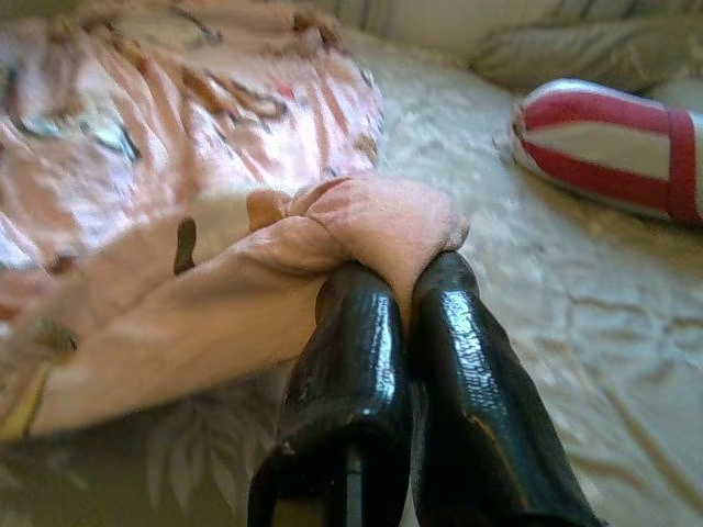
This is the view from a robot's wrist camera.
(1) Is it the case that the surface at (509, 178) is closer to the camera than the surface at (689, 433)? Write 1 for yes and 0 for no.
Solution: 0
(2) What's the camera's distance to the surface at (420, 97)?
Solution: Looks like 111.5 cm.
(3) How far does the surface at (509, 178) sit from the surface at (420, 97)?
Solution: Just about 35.2 cm.
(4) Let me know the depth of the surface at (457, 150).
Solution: Depth: 93.9 cm.
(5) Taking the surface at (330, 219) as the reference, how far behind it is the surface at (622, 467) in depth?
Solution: It's 36.4 cm farther away.
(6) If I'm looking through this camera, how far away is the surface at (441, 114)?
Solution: That's 106.5 cm.
